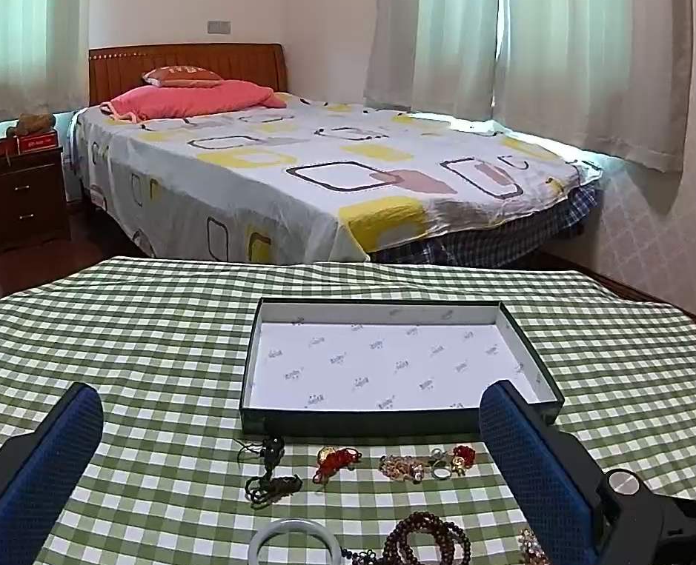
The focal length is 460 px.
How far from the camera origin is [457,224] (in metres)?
1.026

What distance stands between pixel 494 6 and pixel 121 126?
1.770m

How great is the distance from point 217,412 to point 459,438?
245mm

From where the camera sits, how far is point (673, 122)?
1.360 metres

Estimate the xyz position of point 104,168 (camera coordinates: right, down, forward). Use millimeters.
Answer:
(-1014, -478, 1685)

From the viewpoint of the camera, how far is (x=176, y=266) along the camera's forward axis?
76.3 cm

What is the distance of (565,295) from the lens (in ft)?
2.516

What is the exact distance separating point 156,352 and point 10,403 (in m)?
0.190

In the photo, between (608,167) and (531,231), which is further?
(608,167)

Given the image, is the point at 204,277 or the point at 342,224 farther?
the point at 342,224

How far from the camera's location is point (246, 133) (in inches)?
60.70

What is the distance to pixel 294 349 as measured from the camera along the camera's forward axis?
1.791 feet

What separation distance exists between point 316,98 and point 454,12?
1216mm

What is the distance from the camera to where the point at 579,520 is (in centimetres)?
6.9

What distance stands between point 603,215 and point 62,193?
252.3 cm

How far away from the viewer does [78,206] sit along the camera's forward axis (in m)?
2.232

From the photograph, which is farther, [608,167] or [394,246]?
[608,167]

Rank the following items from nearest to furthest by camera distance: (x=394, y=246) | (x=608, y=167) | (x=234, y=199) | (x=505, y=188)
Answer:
(x=394, y=246) < (x=234, y=199) < (x=505, y=188) < (x=608, y=167)

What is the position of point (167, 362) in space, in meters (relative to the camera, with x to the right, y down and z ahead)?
(-0.207, 0.095, 0.498)

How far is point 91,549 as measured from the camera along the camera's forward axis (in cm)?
27.1

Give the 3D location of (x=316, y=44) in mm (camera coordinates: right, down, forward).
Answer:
(-176, -1552, 2693)

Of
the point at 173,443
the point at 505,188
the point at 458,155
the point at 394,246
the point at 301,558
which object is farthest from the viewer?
the point at 458,155

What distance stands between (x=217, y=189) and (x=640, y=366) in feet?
3.112
